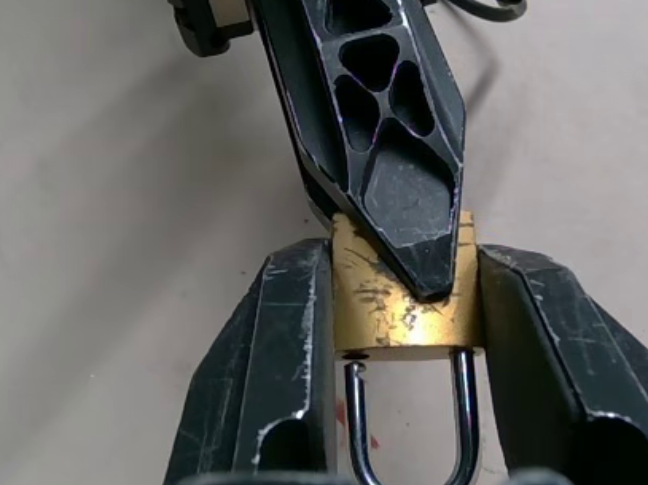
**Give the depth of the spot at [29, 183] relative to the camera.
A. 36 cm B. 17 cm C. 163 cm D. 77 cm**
B

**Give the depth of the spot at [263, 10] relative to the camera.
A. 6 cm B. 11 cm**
B

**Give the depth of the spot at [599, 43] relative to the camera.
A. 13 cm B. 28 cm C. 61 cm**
B

